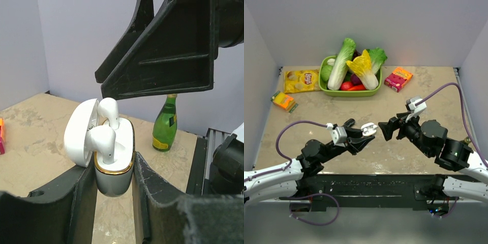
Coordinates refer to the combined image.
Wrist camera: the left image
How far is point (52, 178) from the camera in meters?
0.488

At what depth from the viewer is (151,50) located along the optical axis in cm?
14.0

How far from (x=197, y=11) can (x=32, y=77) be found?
2.774ft

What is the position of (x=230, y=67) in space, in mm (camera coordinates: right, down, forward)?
(334, -167, 598)

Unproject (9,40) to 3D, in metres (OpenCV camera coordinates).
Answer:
(-0.403, -0.291, 0.714)

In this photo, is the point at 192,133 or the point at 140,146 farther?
the point at 192,133

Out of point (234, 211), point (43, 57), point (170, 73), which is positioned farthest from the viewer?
point (43, 57)

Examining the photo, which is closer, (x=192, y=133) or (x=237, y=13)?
(x=237, y=13)

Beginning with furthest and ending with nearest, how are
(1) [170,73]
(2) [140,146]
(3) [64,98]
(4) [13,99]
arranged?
(3) [64,98] → (4) [13,99] → (2) [140,146] → (1) [170,73]

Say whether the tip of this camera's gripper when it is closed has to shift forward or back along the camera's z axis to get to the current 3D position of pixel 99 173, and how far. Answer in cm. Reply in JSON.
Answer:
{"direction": "back", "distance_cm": 4.3}

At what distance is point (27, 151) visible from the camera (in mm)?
566

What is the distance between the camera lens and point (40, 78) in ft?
2.927

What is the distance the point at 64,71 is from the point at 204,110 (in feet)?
1.969

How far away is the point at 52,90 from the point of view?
96.0 centimetres

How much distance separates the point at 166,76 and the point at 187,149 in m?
0.519

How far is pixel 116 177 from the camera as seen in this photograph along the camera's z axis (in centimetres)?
10.3

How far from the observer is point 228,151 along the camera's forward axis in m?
0.398

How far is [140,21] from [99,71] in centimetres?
7.2

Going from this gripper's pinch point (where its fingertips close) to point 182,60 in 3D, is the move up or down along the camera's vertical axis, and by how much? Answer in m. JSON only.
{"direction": "up", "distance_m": 0.069}

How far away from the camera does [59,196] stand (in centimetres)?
6.6

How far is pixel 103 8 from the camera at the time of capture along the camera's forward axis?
2.238ft

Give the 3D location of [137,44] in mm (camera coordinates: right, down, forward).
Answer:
(10, -54, 137)

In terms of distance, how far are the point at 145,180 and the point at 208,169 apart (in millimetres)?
522

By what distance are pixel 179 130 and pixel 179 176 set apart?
0.230 m

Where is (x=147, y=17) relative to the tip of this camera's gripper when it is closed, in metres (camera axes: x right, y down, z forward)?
(0.033, -0.141, 0.069)

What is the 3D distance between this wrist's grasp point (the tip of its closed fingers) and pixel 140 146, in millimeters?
478

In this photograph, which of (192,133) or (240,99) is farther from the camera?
(192,133)
